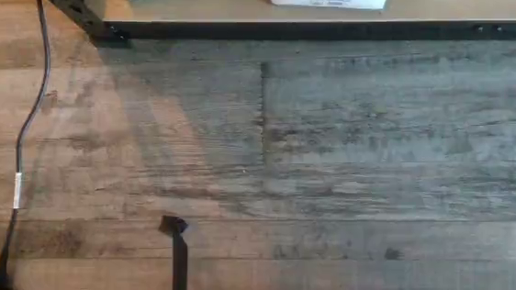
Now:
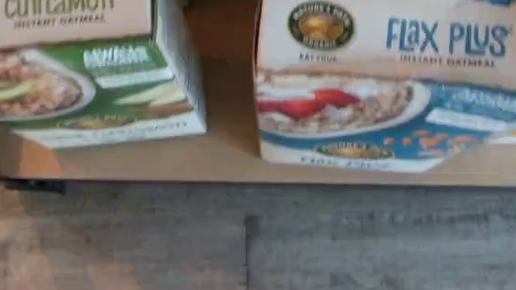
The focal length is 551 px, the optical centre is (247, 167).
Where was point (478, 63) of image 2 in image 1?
out of view
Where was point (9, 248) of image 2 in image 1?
[92, 88]
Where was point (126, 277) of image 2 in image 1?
[175, 107]
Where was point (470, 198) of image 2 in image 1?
[425, 45]
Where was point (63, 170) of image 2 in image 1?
[135, 15]
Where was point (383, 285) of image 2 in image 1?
[360, 109]
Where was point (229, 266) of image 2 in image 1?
[249, 98]
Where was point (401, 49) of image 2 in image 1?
out of view
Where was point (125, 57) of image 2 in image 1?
out of view
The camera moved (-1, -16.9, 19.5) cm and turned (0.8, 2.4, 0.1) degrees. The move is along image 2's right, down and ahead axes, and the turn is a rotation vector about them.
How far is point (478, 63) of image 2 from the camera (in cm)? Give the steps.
In image 1: out of view, so can't triangulate
Depth by eye ≈ 23.6 cm
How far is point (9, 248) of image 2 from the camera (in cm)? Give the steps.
In image 1: (92, 88)
Lens distortion: small
Corrected for the turn = (92, 88) rotated by (-0.8, -2.4, -0.1) degrees = (67, 95)
Shift in y = 95 − 248 = -153 px
Pixels from centre = 95 − 167 = -72 px
Depth = (focal length × move down − pixels from centre × move ahead) ÷ shift = (551 × (-16.9) − (-72) × 19.5) ÷ (-153) = (-9311.9 − (-1404)) ÷ (-153) = -7907.9 ÷ (-153) = 51.7 cm
